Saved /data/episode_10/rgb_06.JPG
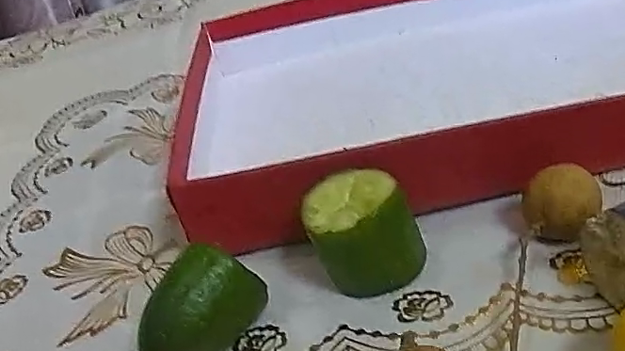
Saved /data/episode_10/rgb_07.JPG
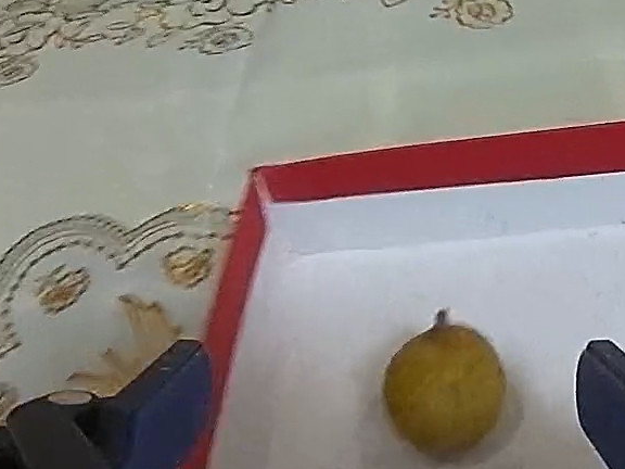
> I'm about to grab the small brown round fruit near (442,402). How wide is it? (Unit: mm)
32 millimetres.
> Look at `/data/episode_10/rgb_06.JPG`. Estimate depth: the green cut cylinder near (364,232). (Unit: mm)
215 millimetres.
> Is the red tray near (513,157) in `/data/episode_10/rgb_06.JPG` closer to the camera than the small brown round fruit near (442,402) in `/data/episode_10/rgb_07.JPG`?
No.
